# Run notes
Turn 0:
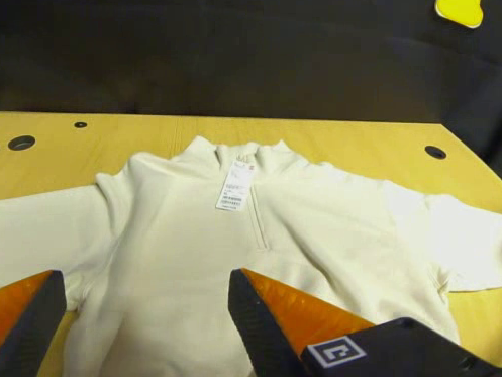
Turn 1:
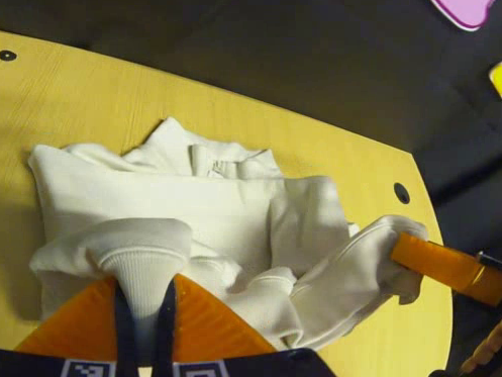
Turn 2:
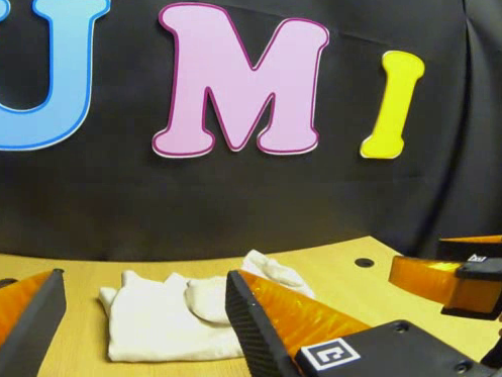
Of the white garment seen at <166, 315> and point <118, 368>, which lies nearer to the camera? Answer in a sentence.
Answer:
Measured from the camera, the closer of the white garment seen at <166, 315> and point <118, 368> is point <118, 368>.
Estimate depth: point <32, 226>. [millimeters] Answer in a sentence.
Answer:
The camera depth at point <32, 226> is 555 millimeters.
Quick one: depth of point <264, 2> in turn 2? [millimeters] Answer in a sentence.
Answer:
The distance from the camera to point <264, 2> in turn 2 comes out to 514 millimeters.
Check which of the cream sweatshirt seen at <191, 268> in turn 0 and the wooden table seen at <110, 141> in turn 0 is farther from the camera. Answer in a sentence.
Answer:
For the cream sweatshirt seen at <191, 268> in turn 0 versus the wooden table seen at <110, 141> in turn 0, the deeper object is the wooden table.
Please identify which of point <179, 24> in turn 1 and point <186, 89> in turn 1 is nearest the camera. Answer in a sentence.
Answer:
In the depth comparison of point <179, 24> in turn 1 and point <186, 89> in turn 1, the closer one is point <179, 24> in turn 1.
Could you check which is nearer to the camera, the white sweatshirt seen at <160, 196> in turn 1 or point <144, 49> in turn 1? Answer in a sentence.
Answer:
The white sweatshirt seen at <160, 196> in turn 1 and point <144, 49> in turn 1 differ in depth, and the closer of them is the white sweatshirt seen at <160, 196> in turn 1.
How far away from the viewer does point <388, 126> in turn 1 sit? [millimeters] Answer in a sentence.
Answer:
The estimated depth of point <388, 126> in turn 1 from the camera is 625 millimeters.
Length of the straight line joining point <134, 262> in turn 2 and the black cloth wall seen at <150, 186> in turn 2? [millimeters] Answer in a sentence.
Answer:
The distance separating point <134, 262> in turn 2 and the black cloth wall seen at <150, 186> in turn 2 is roughly 239 millimeters.
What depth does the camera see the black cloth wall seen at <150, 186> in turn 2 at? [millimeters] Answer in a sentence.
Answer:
From the look of it, the black cloth wall seen at <150, 186> in turn 2 is 598 millimeters from the camera.
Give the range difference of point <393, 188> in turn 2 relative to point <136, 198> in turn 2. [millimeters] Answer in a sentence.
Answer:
The depth gap between point <136, 198> in turn 2 and the farther point <393, 188> in turn 2 is 248 millimeters.
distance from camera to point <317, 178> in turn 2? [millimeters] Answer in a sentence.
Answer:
The range from the camera to point <317, 178> in turn 2 is 727 millimeters.
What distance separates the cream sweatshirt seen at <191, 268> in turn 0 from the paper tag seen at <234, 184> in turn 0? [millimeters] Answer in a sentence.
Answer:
The paper tag seen at <234, 184> in turn 0 lies at a distance from the cream sweatshirt seen at <191, 268> in turn 0 of about 166 millimeters.
